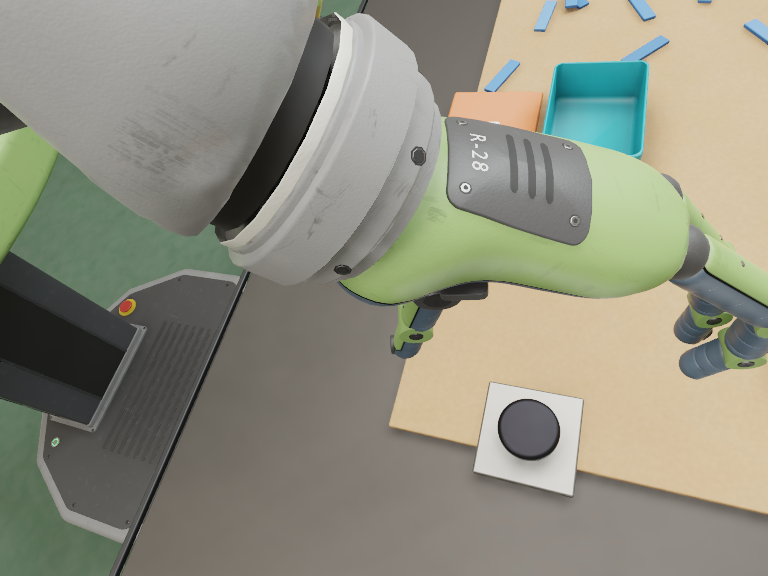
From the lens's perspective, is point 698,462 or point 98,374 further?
point 98,374

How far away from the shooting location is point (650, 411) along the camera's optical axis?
437mm

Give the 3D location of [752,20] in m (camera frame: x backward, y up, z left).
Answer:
(-0.608, 0.323, -0.446)

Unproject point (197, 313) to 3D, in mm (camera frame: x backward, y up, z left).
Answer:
(-1216, -62, 451)

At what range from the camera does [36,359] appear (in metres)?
0.988

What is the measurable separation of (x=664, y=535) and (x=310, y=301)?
40.8 centimetres

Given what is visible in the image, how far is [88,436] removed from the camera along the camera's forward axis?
112.7 centimetres

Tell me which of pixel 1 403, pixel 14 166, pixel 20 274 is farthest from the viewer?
pixel 1 403

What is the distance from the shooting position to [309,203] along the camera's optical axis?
9.6 centimetres

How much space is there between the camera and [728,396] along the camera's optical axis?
1.403 ft

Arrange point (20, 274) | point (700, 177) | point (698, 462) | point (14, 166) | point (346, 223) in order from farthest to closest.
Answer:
1. point (20, 274)
2. point (14, 166)
3. point (700, 177)
4. point (698, 462)
5. point (346, 223)

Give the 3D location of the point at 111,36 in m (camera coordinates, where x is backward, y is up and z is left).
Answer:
(-0.069, 0.035, 0.037)

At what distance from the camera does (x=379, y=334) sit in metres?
0.549

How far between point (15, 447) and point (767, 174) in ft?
6.114

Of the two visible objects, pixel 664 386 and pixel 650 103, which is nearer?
pixel 664 386

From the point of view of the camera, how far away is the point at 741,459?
404mm

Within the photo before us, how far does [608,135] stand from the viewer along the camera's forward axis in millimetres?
583

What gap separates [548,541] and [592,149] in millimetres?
379

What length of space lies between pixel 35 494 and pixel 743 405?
5.457ft

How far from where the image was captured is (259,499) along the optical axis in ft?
1.628

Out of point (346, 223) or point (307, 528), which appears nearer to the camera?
point (346, 223)

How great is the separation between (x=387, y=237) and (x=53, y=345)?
113.4 cm

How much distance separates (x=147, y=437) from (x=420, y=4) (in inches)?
39.67
